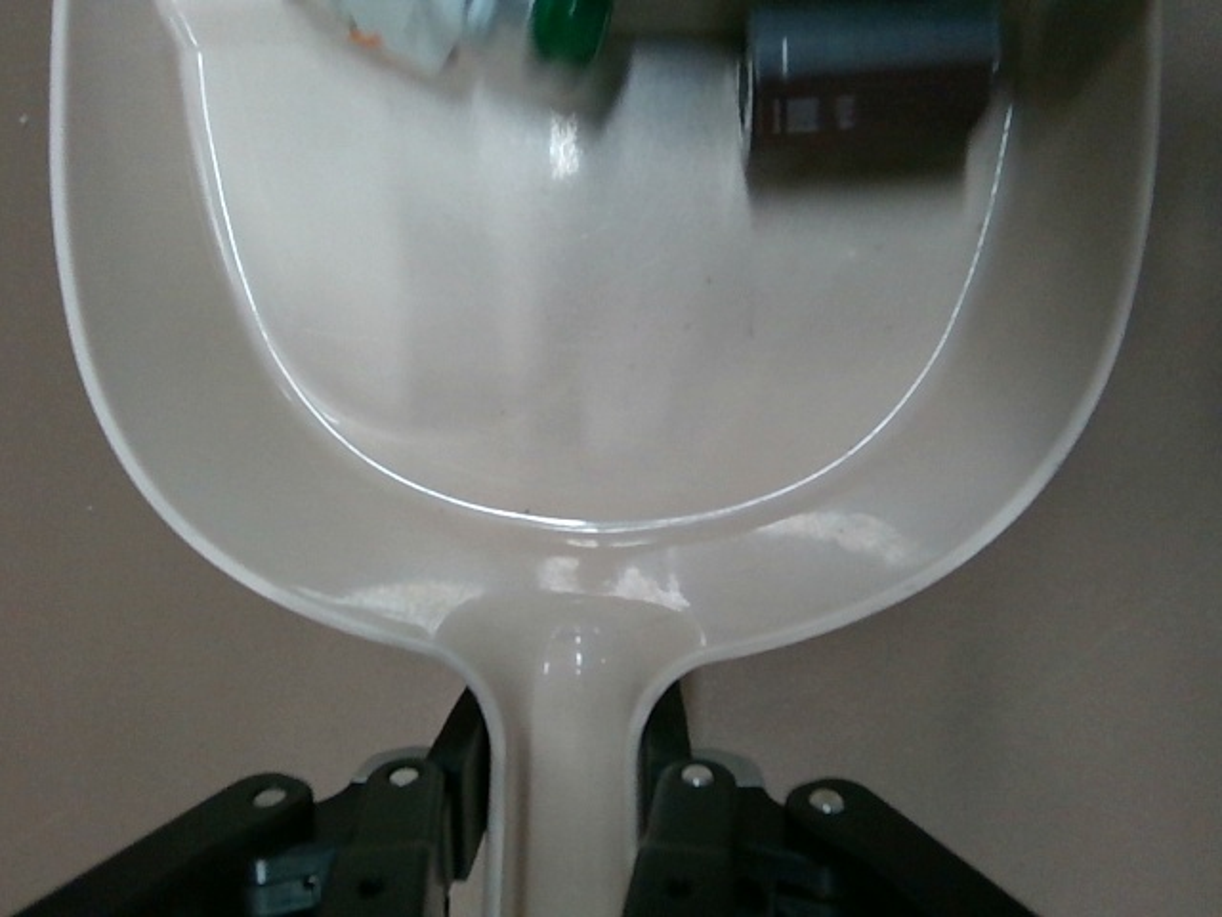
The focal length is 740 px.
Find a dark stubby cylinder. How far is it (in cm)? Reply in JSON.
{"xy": [837, 71], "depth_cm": 18.0}
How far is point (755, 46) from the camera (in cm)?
18.0
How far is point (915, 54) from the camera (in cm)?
17.7
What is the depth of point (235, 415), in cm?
19.0
